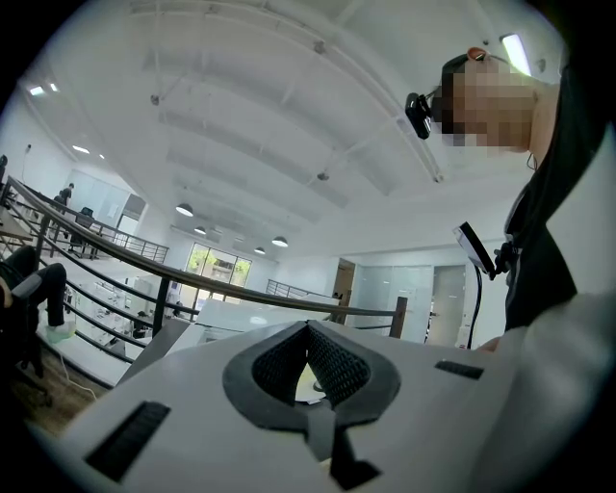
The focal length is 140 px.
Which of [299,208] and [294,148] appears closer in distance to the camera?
[294,148]

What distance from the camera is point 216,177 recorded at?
3.828 metres

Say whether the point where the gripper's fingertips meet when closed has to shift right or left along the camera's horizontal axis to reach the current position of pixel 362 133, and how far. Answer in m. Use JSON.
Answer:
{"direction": "right", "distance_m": 0.968}

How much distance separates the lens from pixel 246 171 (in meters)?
3.795

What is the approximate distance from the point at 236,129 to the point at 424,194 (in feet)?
14.279

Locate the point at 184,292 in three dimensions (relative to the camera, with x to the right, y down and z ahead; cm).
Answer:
(-649.1, 231.0, 610.4)

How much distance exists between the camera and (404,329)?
3.645 metres

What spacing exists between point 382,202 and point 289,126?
9.217 ft

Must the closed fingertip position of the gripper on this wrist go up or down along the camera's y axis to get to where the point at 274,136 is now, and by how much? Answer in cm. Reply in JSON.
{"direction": "up", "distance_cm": 244.3}

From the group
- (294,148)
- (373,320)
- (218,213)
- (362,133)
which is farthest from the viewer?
(218,213)

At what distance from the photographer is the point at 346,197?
417.8cm

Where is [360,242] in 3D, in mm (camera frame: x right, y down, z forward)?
(1380, -161, 3717)

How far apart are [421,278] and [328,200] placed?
374.5cm

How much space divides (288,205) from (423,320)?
5.701m

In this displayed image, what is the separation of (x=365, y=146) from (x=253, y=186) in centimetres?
353.7

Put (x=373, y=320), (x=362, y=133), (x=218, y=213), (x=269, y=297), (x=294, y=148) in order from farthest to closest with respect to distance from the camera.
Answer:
(x=218, y=213), (x=373, y=320), (x=294, y=148), (x=362, y=133), (x=269, y=297)

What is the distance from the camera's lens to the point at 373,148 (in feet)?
7.650

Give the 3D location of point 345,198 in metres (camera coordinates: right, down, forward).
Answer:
(1.130, -1.520, 4.263)

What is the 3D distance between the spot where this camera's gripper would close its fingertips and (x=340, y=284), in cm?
579.6

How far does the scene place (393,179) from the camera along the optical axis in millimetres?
2910

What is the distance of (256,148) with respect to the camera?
9.862 feet

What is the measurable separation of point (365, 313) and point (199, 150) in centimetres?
522.5

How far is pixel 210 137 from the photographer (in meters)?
2.580

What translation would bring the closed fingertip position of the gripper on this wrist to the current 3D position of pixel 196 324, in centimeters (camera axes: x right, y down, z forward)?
(-28.6, 13.9, 17.7)

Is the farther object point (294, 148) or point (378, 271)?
point (378, 271)

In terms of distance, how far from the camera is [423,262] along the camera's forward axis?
3.828m

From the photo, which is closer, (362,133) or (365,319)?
(362,133)
